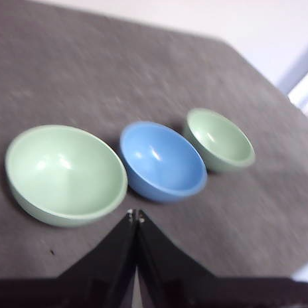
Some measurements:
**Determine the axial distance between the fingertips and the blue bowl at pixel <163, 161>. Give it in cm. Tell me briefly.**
Something like 35.3 centimetres.

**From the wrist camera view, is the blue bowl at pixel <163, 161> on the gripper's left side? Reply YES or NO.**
NO

